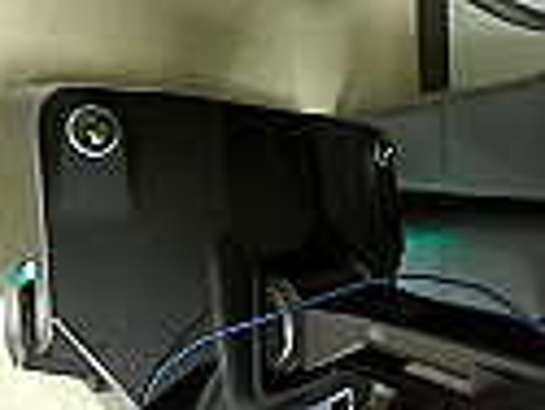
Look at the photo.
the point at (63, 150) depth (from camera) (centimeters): 42.8
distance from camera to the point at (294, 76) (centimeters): 103.8
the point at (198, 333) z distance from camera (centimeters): 49.8
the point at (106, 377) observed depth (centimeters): 43.6
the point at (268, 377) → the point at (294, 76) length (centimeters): 75.7
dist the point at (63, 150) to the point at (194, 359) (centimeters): 28.5
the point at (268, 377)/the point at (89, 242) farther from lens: point at (268, 377)
